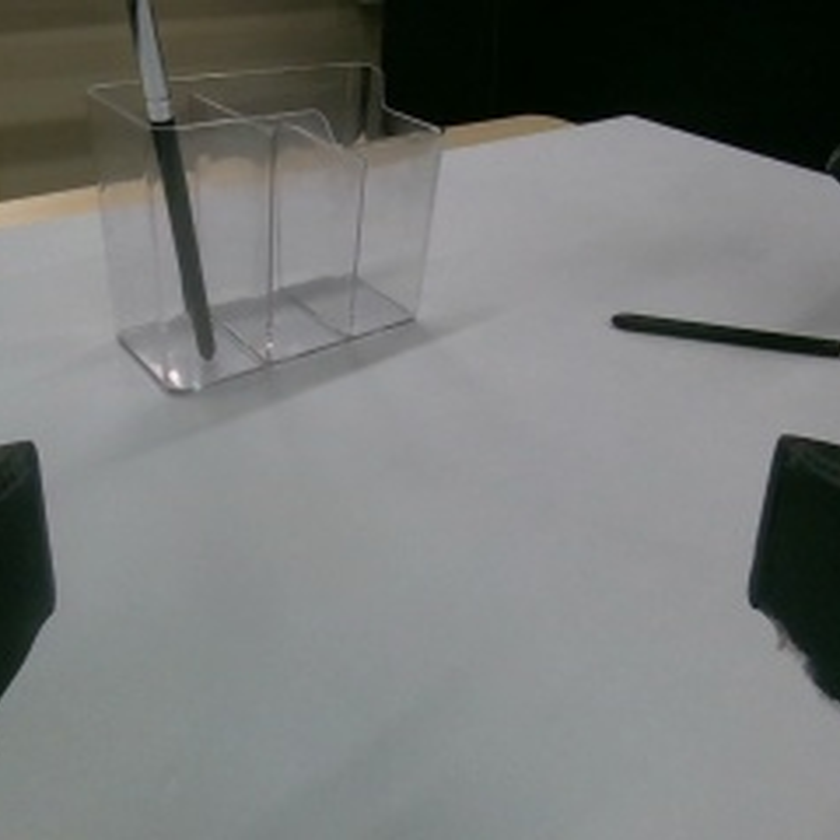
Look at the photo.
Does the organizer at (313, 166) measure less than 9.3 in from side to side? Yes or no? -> Yes.
